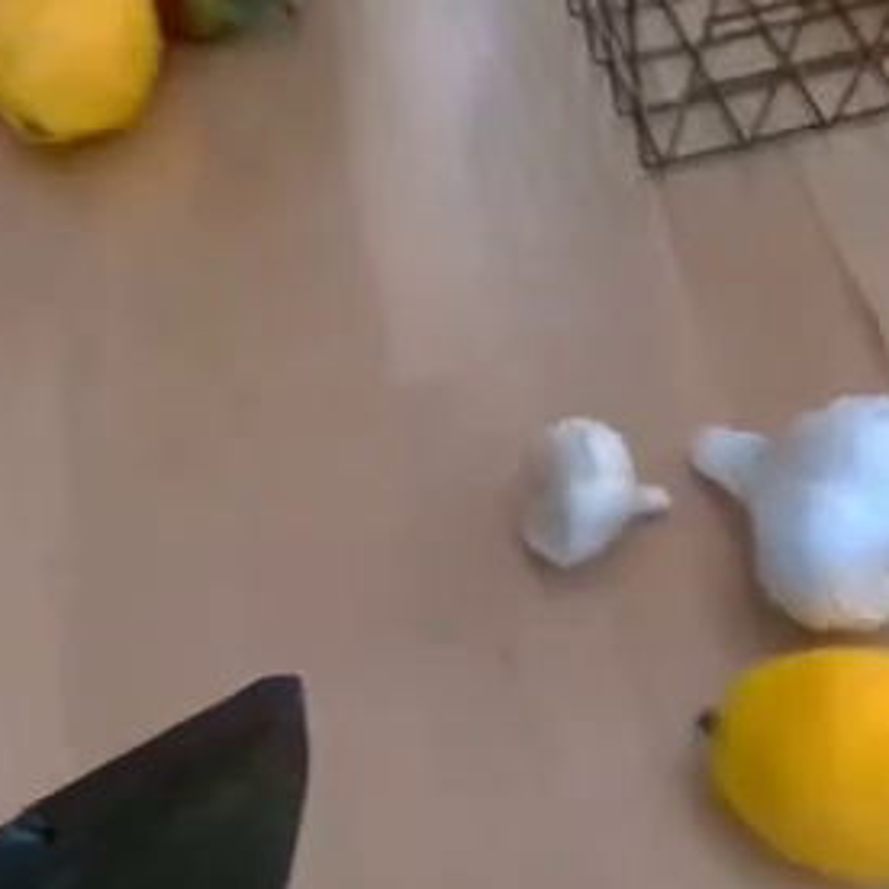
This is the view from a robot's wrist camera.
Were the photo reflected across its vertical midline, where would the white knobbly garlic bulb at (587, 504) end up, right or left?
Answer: Left.
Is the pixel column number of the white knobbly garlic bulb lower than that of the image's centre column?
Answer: No.
